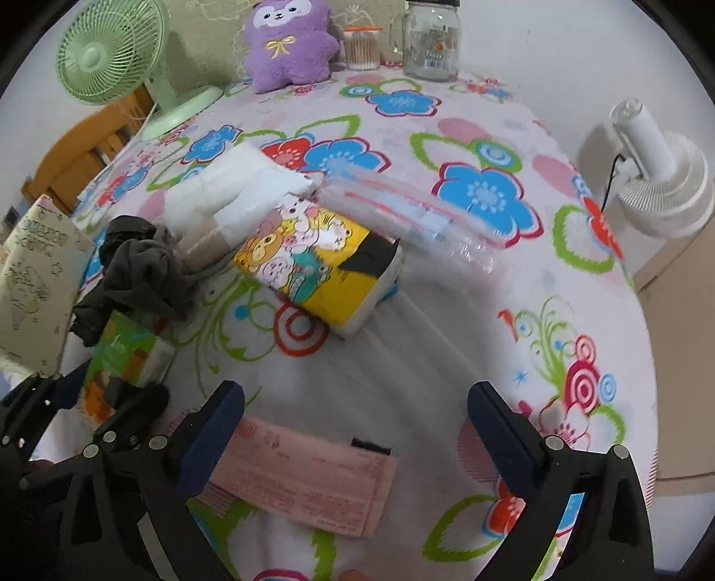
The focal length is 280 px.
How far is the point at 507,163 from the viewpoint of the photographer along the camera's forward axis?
18.1cm

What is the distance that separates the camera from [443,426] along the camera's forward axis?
10.7 cm

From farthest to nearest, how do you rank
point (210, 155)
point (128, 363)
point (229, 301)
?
point (210, 155), point (229, 301), point (128, 363)

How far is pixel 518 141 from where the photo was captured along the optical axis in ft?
0.651

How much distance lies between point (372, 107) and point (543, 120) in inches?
9.13

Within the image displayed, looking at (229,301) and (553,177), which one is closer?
(229,301)

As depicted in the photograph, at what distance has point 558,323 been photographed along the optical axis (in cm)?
12.0

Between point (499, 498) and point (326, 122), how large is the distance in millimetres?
313

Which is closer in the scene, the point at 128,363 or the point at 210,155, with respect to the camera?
the point at 128,363

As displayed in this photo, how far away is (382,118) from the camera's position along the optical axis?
8.66 inches

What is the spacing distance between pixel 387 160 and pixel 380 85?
19.5 centimetres

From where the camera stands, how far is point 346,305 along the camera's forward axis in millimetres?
111

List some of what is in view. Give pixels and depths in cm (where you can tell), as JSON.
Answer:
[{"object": "flat pink tissue packet", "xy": [313, 483], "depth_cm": 9.4}, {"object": "yellow cartoon tissue pack", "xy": [317, 268], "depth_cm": 11.8}, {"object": "flowered tablecloth", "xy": [447, 340], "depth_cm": 12.3}, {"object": "white fan", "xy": [648, 179]}, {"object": "clear zip bag", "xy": [402, 215]}]

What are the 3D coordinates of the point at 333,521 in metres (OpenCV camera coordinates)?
(-0.009, 0.087, 0.087)

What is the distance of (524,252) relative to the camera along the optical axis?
142 mm

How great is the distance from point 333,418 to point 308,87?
39.2 centimetres

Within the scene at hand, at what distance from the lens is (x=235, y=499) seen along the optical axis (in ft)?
0.318

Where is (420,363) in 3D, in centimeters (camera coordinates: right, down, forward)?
(2.9, 2.6, 12.0)
